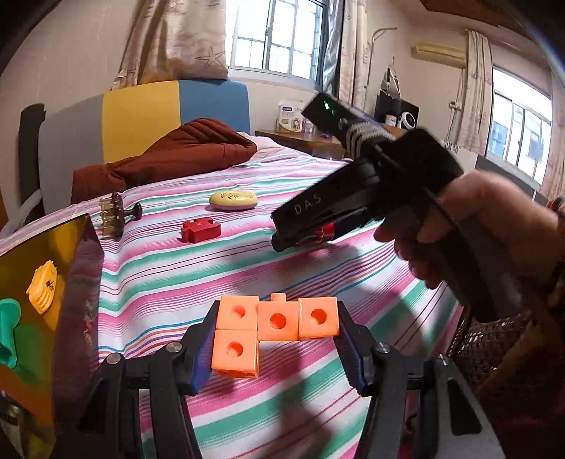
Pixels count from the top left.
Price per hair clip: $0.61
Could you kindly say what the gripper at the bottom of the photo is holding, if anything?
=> Joined orange blocks with round holes
What's nearer the camera in this picture, the striped bedsheet seen at (212, 275) or pixel (342, 125)?
=> pixel (342, 125)
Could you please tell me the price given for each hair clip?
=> $0.61
I'd like to know which is nearer the camera: pixel (387, 174) or pixel (420, 281).
=> pixel (387, 174)
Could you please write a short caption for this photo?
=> A gripper holds joined orange blocks above a striped bed while another hand-held gripper reaches in from the right.
how far is it the striped bedsheet seen at (212, 275) to pixel (342, 125)
[m]
=> 0.168 meters
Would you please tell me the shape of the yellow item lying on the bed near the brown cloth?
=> A rounded oval
distance from camera to pixel (212, 160)? [m]
=> 0.469 meters
